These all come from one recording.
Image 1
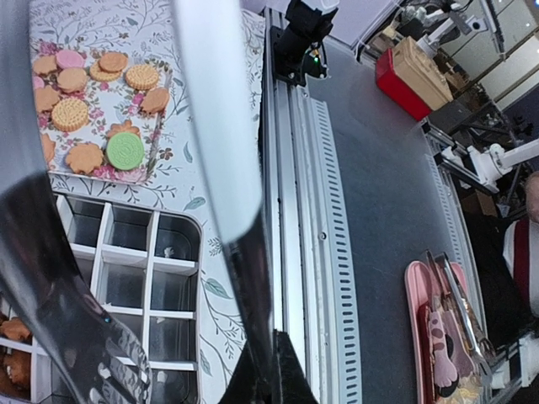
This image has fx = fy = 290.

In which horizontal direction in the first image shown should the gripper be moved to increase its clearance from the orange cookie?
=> right
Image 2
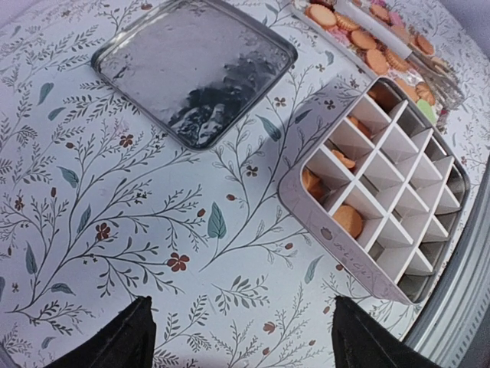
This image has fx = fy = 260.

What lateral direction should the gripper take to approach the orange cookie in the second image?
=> right
